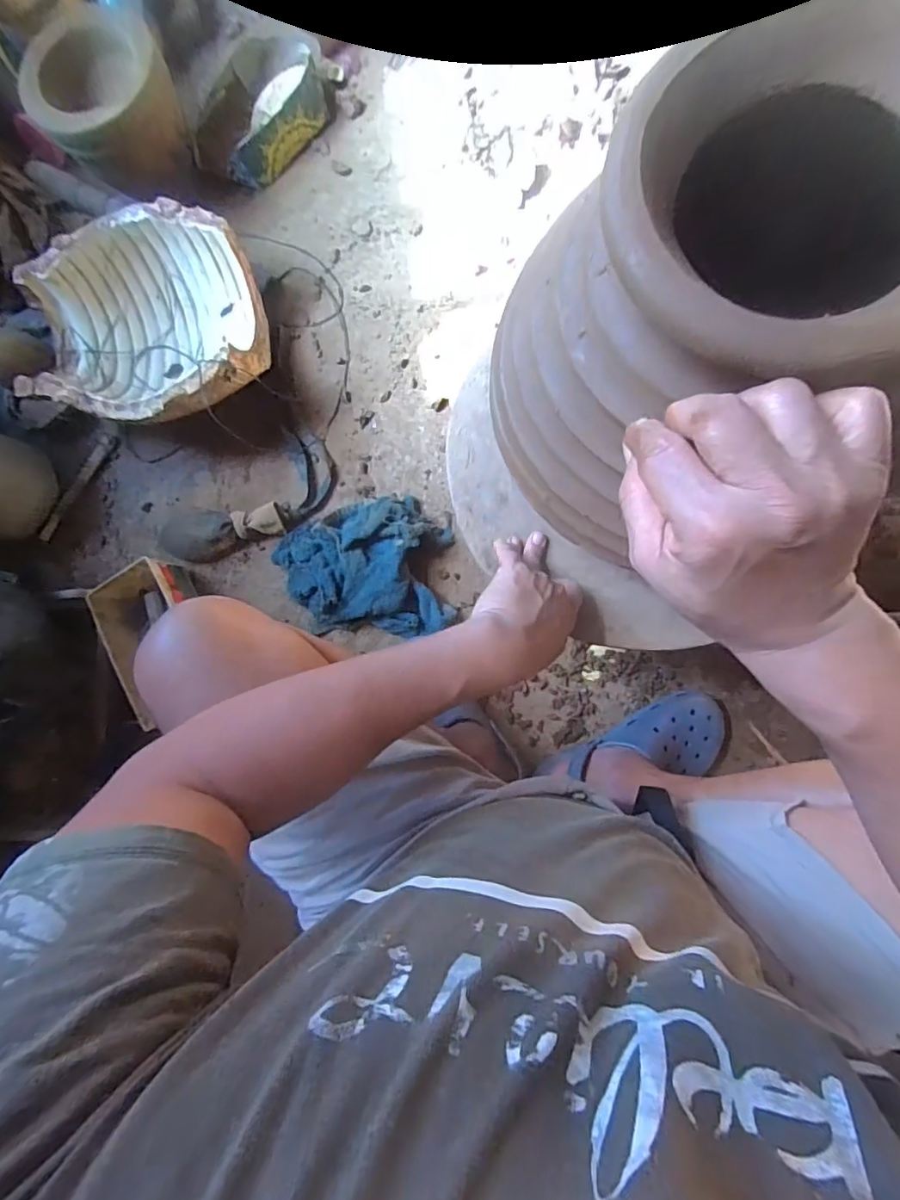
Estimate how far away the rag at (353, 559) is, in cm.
80.4
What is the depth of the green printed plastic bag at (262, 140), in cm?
91.8
